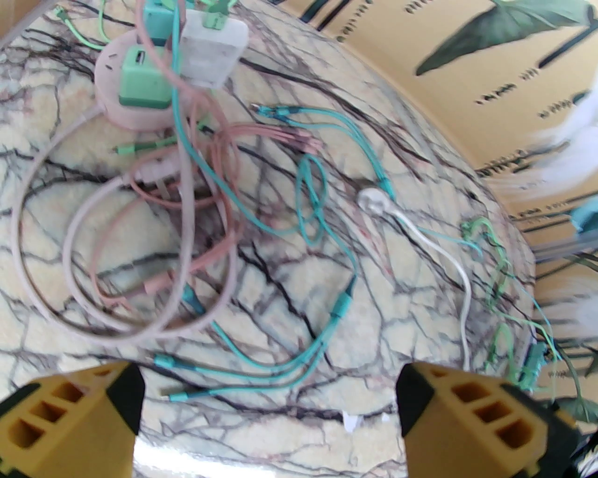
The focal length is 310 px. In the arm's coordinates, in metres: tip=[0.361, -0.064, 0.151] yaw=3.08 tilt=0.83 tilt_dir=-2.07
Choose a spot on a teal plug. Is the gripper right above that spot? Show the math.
Teal plug: pixel (144, 87)
Spot straight below the gripper: (177, 336)
Error right in the image: about -0.049 m
Error up in the image: about 0.161 m
Image right, in the arm's axes = (cos(yaw), sin(yaw)) = (cos(3.08), sin(3.08)) = (-0.998, 0.062)
Image up, in the arm's axes = (-sin(yaw), cos(yaw)) = (-0.062, -0.998)
Move = error right * image right + error up * image up = -0.049 * (-0.998, 0.062) + 0.161 * (-0.062, -0.998) = (0.039, -0.164) m
Goal = tip + move = (0.361, -0.064) + (0.039, -0.164) = (0.400, -0.228) m
Distance to move = sqrt(0.039^2 + (-0.164)^2) = 0.169 m
Lined up (within 0.02 m)? 0.169 >= 0.02, so no
